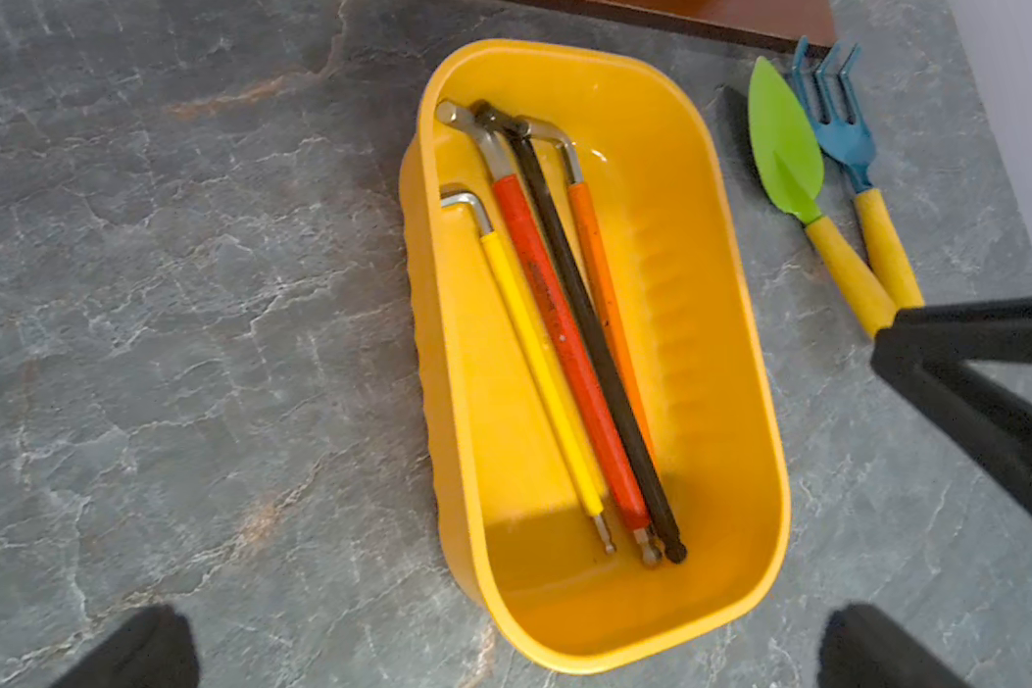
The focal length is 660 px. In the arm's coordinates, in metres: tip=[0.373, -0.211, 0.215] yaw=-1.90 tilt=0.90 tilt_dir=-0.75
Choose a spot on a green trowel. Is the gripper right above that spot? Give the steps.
Green trowel: at (783, 146)
Going straight down, the gripper lands at: (267, 558)
Offset right in the picture: about 0.316 m
Offset up in the picture: about 0.237 m
Picture right, in the arm's axes = (cos(yaw), sin(yaw)) = (cos(-1.90), sin(-1.90)) = (-0.323, -0.946)
Picture up, in the arm's axes = (-sin(yaw), cos(yaw)) = (0.946, -0.323)
Move = offset right * picture right + offset up * picture up = 0.316 * (-0.323, -0.946) + 0.237 * (0.946, -0.323) = (0.122, -0.375) m
Target = tip + move = (0.373, -0.211) + (0.122, -0.375) = (0.495, -0.586) m
Length of the move = sqrt(0.122^2 + (-0.375)^2) = 0.394 m
Lined up (within 0.02 m)? 0.394 >= 0.02, so no
